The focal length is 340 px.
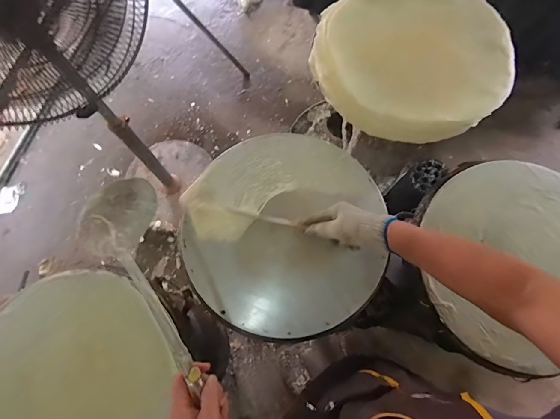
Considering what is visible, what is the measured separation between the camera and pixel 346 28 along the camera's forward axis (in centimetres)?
71.7

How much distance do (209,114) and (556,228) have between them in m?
1.44

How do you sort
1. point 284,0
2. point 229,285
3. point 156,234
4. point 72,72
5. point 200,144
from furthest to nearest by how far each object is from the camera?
point 284,0 > point 200,144 > point 156,234 > point 72,72 > point 229,285

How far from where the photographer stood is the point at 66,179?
1.61 metres

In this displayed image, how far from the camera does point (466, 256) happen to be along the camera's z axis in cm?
41.3

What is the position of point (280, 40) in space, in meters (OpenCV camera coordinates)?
(0.001, -0.873, 1.752)

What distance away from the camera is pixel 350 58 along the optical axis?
69.0cm

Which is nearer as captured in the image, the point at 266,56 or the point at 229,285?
the point at 229,285

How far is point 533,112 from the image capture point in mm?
1604

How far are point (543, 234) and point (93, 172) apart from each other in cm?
169.2

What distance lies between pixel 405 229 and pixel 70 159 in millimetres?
1675

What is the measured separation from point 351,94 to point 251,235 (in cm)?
33.4

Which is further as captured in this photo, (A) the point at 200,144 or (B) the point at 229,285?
(A) the point at 200,144

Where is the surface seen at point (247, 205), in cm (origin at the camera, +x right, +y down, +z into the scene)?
(-6.3, -0.7, 65.1)

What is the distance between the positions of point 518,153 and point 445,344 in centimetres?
139.1

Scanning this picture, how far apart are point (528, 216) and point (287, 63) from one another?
1.39 meters

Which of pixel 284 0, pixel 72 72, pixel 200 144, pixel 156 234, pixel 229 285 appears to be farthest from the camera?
pixel 284 0

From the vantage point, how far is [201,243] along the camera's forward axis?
2.069ft

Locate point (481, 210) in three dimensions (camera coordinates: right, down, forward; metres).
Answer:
(0.389, 0.001, 0.652)

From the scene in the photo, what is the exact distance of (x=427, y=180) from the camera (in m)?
0.84

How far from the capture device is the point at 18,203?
61.40 inches

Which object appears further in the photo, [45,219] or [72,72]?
[45,219]

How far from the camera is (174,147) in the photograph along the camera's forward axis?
1.56 metres
